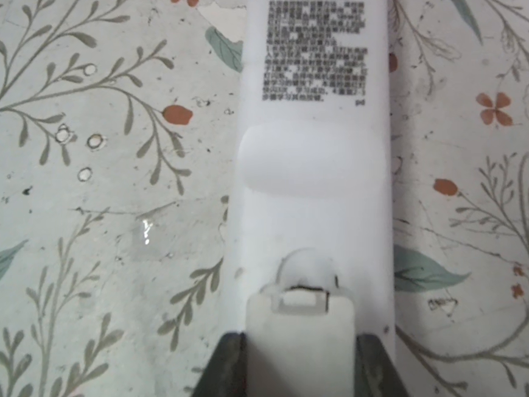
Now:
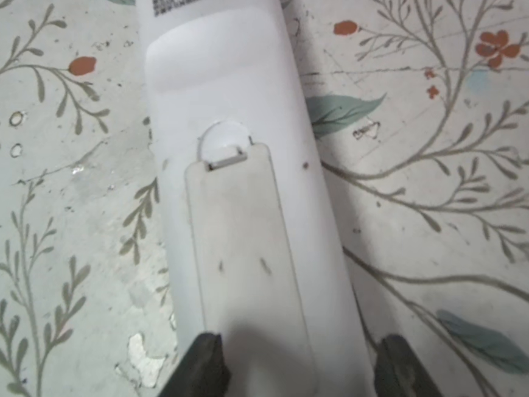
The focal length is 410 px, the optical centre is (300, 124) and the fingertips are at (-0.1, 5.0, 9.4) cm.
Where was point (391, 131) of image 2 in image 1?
[467, 315]
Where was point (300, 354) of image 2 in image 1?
out of view
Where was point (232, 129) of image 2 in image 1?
[319, 261]
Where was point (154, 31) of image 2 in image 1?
[259, 115]
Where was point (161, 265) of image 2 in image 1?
[196, 363]
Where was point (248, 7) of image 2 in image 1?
[362, 129]
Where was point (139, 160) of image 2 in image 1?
[205, 237]
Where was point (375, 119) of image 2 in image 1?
[454, 295]
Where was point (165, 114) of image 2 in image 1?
[250, 214]
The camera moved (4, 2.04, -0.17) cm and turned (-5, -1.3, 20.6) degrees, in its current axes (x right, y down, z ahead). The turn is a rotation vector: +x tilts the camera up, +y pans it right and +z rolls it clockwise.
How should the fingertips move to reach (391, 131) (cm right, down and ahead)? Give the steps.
Same point in image 1: (467, 315)
Lens distortion: small
Without the rotation = (467, 315) rotated by (5, 1.3, -20.6) degrees = (522, 205)
Shift in x = 522 - 391 = 131 px
Pixels from centre = 522 - 300 = 222 px
Depth = (focal length × move right - pixels from centre × move ahead) / shift = (410 × 4 - 222 × (-0.17)) / 131 = (1640 - (-37.74)) / 131 = 1677.74 / 131 = 12.8 cm
Right of the camera = (x - centre x) × depth / focal length = (391 - 300) × 12.8 / 410 = 2.8 cm
Down from the camera = (y - centre y) × depth / focal length = (131 - 124) × 12.8 / 410 = 0.2 cm
Offset = (right, down, depth) - fingertips = (2.8, 0.2, 12.8) - (-0.1, 5.0, 9.4) = (2.9, -4.8, 3.4) cm
If I closed now, would that point be between the fingertips? no
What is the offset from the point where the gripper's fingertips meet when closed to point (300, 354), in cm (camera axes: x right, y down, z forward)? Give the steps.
Same point in image 1: out of view, so can't triangulate
Depth ≈ 9.9 cm
Right of the camera ≈ 0.0 cm
Down from the camera ≈ 5.2 cm
Offset = (right, down, depth) - fingertips = (0.0, 5.2, 9.9) - (-0.1, 5.0, 9.4) = (0.1, 0.2, 0.5) cm
If I closed now, would that point be between the fingertips? yes
